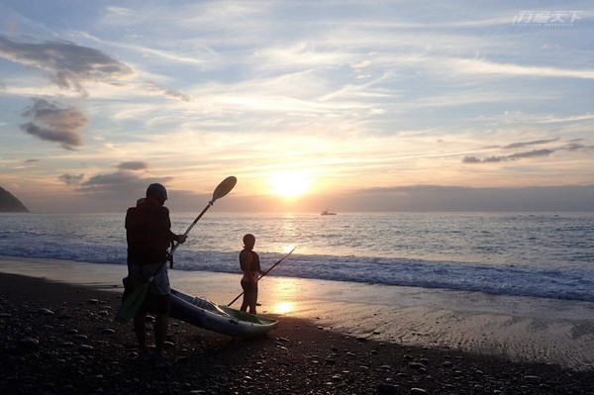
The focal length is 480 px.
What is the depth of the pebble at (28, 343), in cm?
600.4
